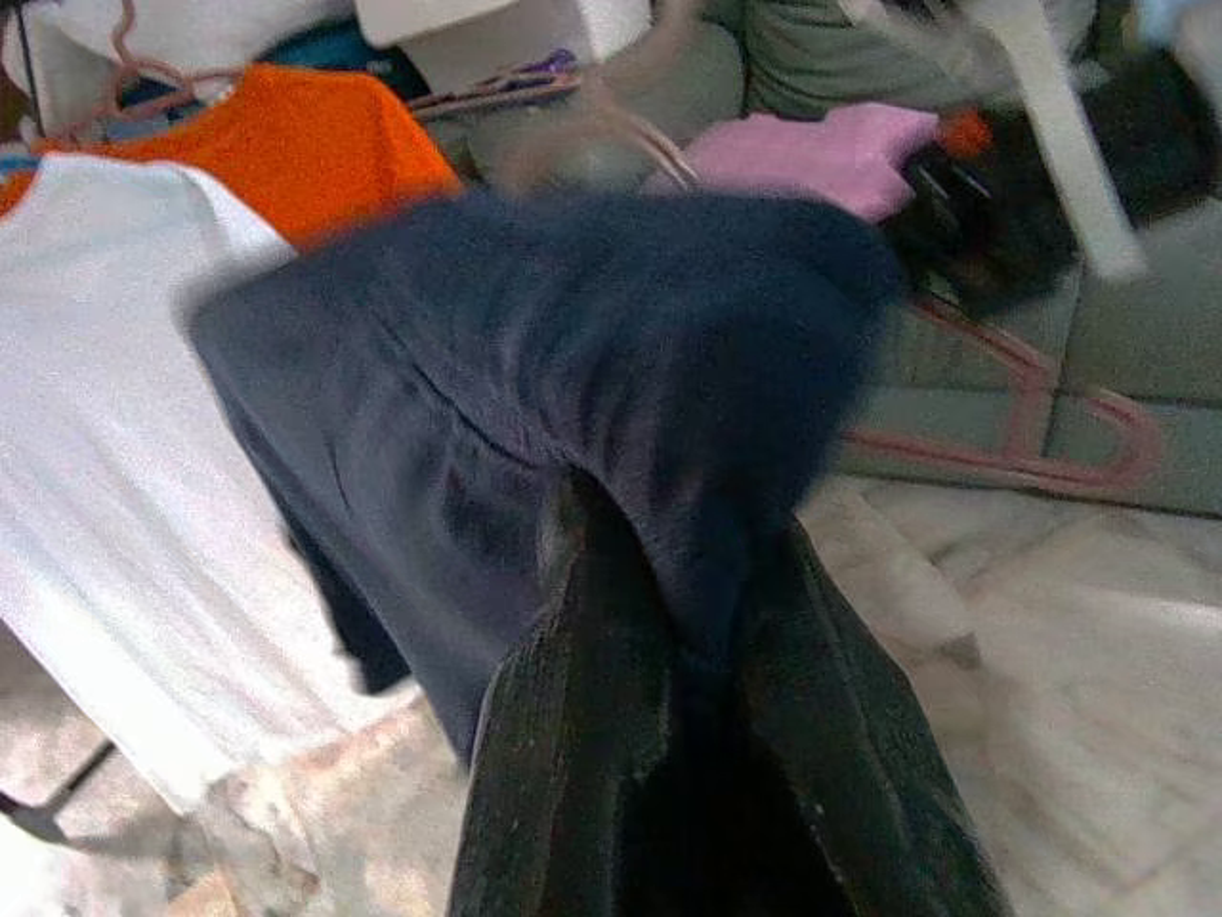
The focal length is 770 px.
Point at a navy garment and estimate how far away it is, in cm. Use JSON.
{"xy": [413, 377], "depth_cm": 12.8}
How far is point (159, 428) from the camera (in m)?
0.68
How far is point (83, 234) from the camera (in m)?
0.62
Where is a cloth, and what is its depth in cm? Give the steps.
Position in the image: (155, 587)
Edges: (97, 158), (208, 784)
Size in the image = √((208 - 97)² + (784 - 158)²) = 636 px
Actual size ≈ 62.7 cm
Distance from the camera = focal length · actual size / size in the image = 770 · 62.7 / 636 = 75.9 cm
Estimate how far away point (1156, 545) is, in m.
0.96
